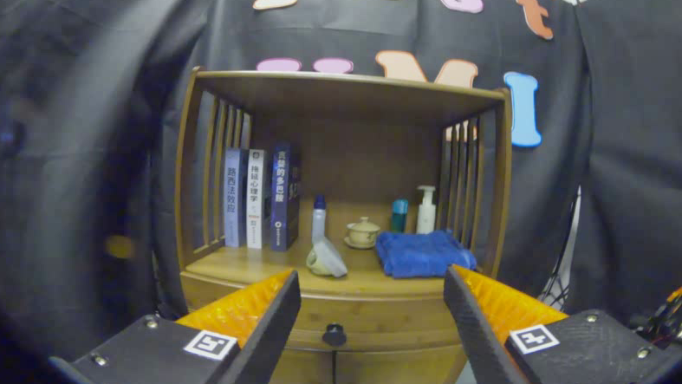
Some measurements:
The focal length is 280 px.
Give me the range from the camera to the lidded ceramic cup at (x=363, y=233). I need it in m. -> 0.673
The shelf roof at (x=341, y=88): less than 0.7 m from camera? (Y/N) -> Y
How much distance separates the camera from the folded blue towel at (x=423, y=253) (m)? -> 0.508
